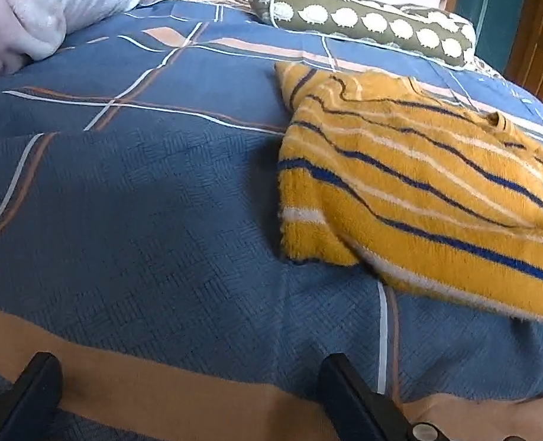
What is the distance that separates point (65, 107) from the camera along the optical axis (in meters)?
0.21

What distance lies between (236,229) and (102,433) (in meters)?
0.10

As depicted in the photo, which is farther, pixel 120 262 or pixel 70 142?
pixel 70 142

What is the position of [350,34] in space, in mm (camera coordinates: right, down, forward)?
(146, -310, 547)

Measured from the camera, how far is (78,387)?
0.303ft

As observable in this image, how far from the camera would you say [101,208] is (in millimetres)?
152

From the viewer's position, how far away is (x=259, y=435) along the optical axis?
0.313ft

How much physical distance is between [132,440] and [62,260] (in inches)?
3.11

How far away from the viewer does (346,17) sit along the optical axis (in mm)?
526

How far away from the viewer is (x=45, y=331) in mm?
103

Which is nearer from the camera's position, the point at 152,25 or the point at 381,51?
the point at 152,25

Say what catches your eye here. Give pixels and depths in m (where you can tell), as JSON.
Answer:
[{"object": "green patterned pillow", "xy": [361, 18], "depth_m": 0.530}, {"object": "yellow striped sweater", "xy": [449, 191]}, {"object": "bed", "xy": [135, 228], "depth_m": 0.148}]

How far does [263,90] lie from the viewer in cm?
30.3

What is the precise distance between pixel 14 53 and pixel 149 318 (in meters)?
0.33

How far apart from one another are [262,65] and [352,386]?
0.34m

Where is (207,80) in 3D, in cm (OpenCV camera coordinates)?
(-5.2, -12.5, 30.1)

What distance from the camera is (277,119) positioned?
0.26m

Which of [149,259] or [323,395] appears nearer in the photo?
[323,395]
